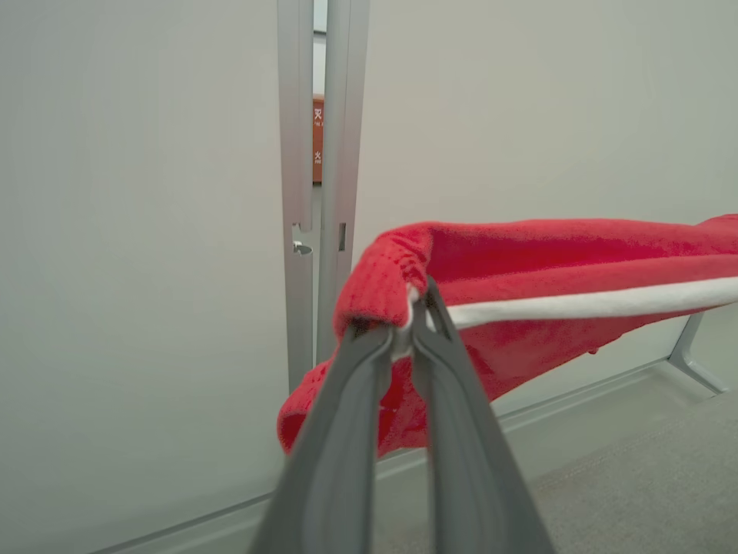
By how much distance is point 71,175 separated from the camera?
317 mm

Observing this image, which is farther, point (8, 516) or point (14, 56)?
point (8, 516)

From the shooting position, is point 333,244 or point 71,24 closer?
point 71,24

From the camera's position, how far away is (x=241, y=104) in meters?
0.334

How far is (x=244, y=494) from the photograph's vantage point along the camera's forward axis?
0.562 m

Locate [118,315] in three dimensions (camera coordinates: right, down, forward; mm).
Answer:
(-248, 38, 384)

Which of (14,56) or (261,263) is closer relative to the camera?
(14,56)

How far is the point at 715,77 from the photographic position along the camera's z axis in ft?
1.664

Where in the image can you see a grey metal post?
(297,154)

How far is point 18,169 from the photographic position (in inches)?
11.90

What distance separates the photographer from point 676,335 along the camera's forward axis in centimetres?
83.9

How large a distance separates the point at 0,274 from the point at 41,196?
83 millimetres

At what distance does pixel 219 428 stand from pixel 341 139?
385mm

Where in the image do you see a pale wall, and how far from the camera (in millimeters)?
(89, 231), 341 millimeters

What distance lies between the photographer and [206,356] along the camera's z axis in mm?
439

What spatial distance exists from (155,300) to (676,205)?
79.2 centimetres

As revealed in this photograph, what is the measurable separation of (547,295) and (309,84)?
0.308 metres

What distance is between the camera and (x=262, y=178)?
1.213ft

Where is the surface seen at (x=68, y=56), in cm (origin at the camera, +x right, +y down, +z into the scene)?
(-22.8, -16.7, 28.0)

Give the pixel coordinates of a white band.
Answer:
(627,299)

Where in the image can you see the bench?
(706,476)
